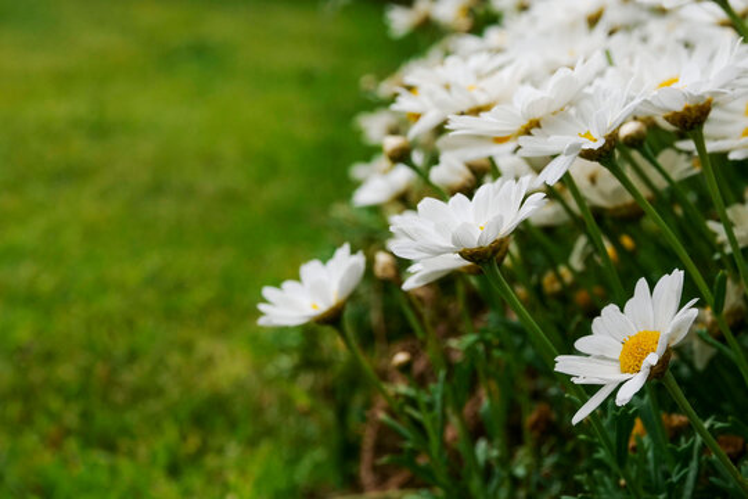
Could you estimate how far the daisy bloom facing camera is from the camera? about 37.1 centimeters
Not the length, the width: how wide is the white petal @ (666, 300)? about 0.8 centimeters
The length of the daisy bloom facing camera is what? about 5.5 centimeters
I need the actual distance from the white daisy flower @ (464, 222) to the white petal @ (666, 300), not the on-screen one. about 6.5 centimeters
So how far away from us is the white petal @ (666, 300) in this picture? about 37.0 centimeters
